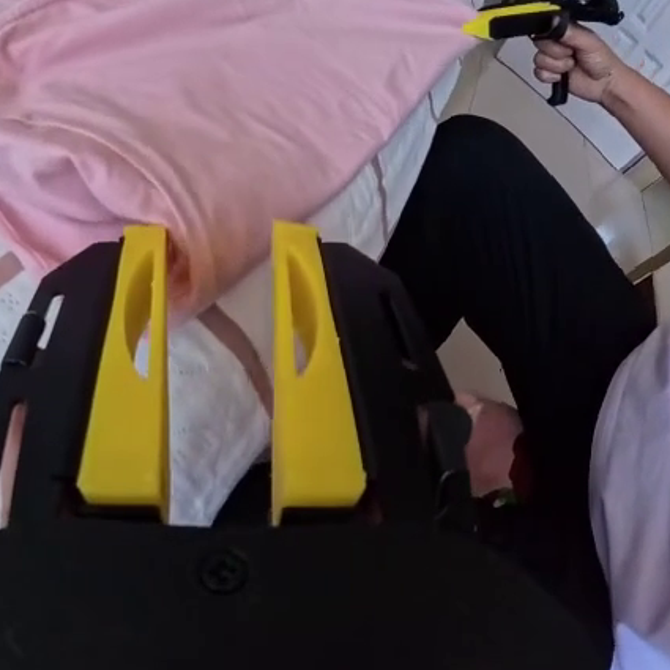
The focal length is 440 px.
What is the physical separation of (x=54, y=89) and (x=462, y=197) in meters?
0.422

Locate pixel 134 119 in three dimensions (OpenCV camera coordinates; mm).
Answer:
(-104, -115, 200)

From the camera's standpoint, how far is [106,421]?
69mm

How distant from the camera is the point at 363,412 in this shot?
82 millimetres

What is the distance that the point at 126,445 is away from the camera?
6.8 cm

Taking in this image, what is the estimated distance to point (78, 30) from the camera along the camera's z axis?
0.203 m

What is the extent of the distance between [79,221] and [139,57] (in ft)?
0.431

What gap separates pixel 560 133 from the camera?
6.291 ft

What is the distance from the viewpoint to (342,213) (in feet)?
0.992

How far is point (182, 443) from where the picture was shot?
0.192 m

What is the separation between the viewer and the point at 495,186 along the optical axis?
1.525ft

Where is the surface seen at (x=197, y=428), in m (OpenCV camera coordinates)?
(-0.061, 0.044, 0.199)

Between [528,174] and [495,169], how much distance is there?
4.2cm

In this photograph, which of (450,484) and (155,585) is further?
(450,484)

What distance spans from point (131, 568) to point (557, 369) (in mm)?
504

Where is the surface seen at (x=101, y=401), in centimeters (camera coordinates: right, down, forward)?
(-4.0, 1.3, 7.1)

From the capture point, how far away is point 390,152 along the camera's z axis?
352mm

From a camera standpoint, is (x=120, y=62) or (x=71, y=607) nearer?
(x=71, y=607)

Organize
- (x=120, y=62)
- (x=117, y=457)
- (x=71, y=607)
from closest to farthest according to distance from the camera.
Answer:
1. (x=71, y=607)
2. (x=117, y=457)
3. (x=120, y=62)

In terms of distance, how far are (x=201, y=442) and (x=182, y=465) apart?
0.048ft

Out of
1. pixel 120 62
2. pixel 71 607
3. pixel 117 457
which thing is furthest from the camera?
pixel 120 62
